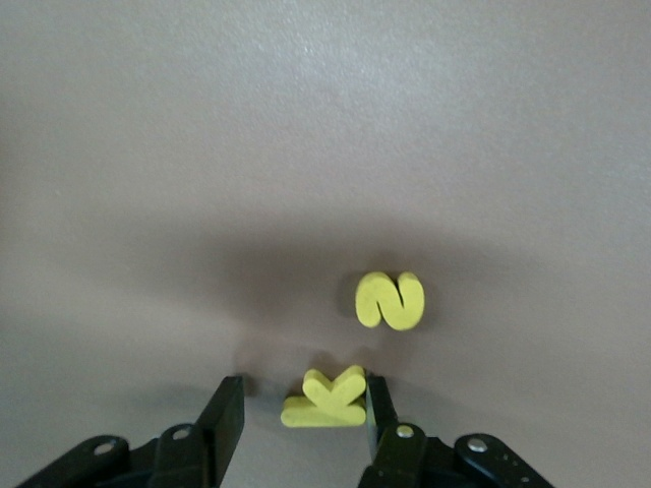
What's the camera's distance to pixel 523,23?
Approximately 5.1 inches.
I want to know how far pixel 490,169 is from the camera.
Approximately 5.4 inches.
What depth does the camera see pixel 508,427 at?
Approximately 6.2 inches.
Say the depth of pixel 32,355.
Approximately 6.2 inches.
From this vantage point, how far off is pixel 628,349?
Approximately 5.9 inches.
